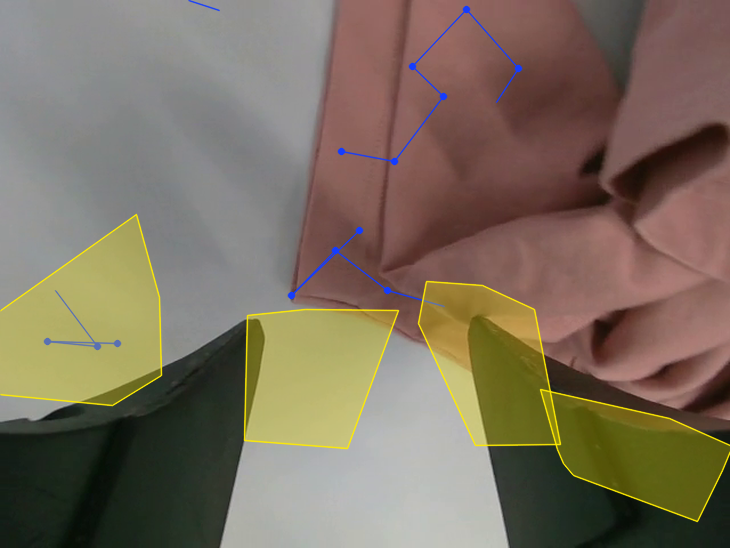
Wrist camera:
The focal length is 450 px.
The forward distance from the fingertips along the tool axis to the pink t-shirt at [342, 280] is 0.023 m.
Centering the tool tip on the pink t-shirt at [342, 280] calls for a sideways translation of 0.008 m to the left.
